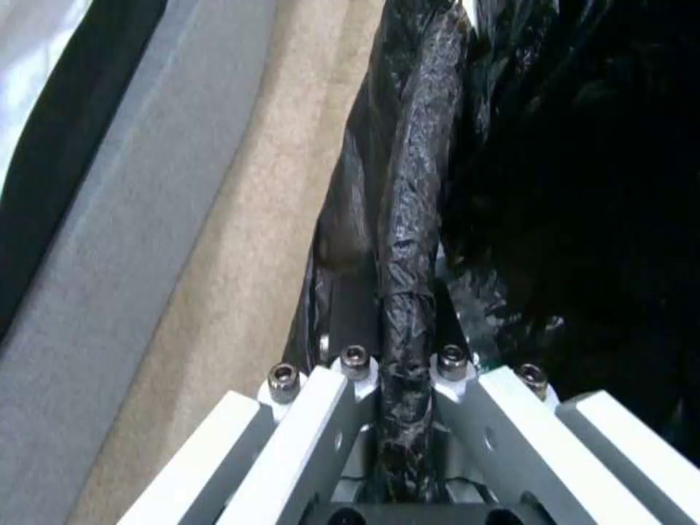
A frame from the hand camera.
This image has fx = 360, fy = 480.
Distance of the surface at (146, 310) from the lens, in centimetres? 47.1
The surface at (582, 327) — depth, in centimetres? 21.7
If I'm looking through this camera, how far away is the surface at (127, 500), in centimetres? 43.3
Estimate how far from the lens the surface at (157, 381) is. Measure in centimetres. 47.7
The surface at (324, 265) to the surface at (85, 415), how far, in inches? 17.0
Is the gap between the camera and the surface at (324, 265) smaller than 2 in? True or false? False
